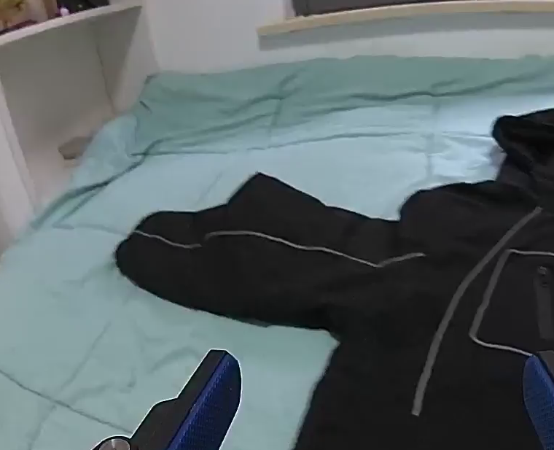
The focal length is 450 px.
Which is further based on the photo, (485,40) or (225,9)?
(225,9)

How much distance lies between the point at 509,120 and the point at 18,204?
902 millimetres

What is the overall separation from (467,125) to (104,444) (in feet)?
2.752

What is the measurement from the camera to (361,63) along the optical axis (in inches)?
39.41

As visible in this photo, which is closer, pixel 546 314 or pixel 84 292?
pixel 546 314

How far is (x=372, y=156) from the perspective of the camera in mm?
753

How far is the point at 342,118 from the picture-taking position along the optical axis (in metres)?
0.926

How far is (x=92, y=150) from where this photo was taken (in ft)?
3.064

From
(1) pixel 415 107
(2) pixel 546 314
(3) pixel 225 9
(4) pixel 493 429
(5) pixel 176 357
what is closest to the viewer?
(4) pixel 493 429

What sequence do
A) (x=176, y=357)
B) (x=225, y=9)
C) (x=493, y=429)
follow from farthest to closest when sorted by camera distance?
(x=225, y=9) > (x=176, y=357) > (x=493, y=429)

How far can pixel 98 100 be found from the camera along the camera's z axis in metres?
1.232

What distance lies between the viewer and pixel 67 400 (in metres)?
0.426

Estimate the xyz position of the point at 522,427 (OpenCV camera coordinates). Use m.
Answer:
(0.174, 0.154, 0.274)

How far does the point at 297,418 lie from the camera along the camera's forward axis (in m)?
0.351

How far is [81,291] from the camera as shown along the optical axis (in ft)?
1.947

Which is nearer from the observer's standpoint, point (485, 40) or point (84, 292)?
point (84, 292)

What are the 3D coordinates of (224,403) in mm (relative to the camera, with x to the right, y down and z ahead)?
(-15, 44, 107)

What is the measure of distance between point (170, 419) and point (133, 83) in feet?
4.252

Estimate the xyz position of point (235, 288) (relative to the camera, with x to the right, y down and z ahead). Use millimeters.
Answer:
(-47, 68, 488)

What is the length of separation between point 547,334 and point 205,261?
1.253ft

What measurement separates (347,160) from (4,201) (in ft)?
2.168

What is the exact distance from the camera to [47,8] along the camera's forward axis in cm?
90.2

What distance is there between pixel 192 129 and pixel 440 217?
2.318 feet
